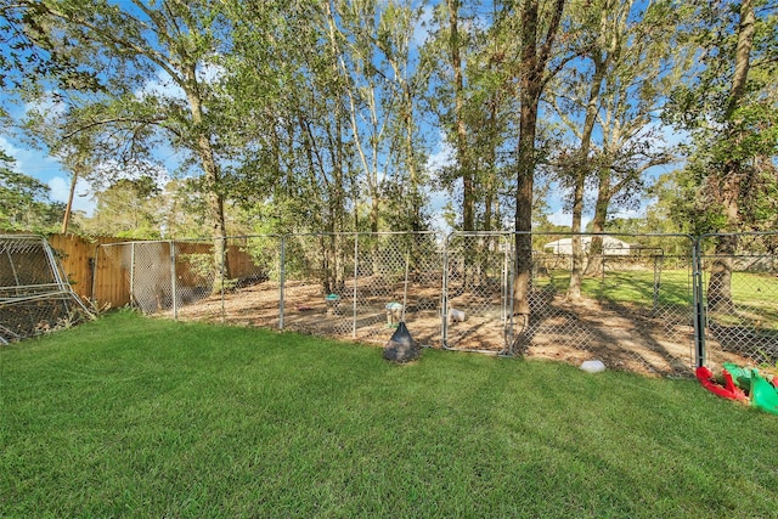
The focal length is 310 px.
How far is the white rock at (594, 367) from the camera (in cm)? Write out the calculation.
Edges: (579, 368), (605, 366)
True size ≈ 33.2 cm
Size in the image = sqrt((605 - 579)^2 + (368 - 366)^2) = 26 px
Depth = focal length * true size / size in the image = 310 * 33.2 / 26 = 395.8 cm
